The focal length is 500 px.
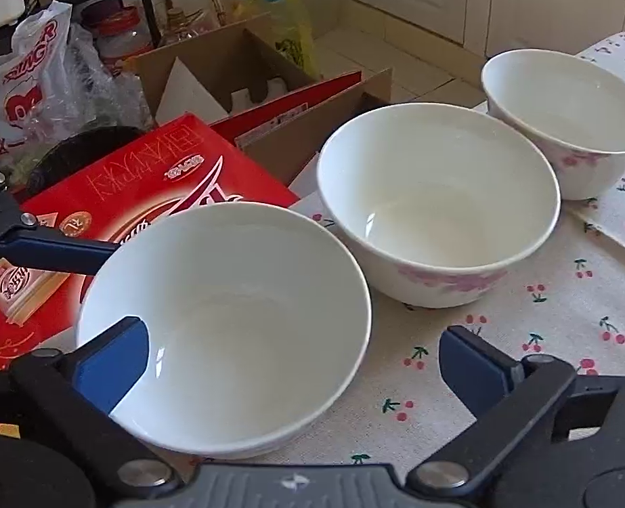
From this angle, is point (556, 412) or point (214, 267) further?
point (214, 267)

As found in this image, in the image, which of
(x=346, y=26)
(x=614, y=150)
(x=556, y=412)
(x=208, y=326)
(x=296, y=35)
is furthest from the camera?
(x=346, y=26)

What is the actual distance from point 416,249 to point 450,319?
0.045 meters

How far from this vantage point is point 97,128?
2.960ft

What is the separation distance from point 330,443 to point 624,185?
24.3 centimetres

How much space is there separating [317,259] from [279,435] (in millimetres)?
63

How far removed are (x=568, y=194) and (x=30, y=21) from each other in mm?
1030

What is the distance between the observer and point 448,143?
0.255 meters

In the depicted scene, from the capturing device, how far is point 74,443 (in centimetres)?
6.2

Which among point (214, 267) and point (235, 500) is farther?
point (214, 267)

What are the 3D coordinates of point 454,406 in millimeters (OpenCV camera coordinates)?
(61, 66, 206)

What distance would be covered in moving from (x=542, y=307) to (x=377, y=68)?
1363 mm

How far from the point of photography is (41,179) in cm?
80.8

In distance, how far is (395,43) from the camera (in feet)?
5.035

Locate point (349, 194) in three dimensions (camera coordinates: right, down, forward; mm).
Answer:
(18, -28, 240)

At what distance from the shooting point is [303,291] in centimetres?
17.7

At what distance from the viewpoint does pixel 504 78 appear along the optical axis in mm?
286

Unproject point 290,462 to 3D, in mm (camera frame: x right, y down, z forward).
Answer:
(-8, 85, 195)

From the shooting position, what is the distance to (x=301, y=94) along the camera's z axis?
0.748 metres

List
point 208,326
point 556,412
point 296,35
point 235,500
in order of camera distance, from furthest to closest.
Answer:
point 296,35
point 208,326
point 556,412
point 235,500

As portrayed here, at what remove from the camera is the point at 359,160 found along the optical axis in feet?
0.813

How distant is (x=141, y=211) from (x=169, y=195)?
0.116ft

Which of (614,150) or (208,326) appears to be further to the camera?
(614,150)
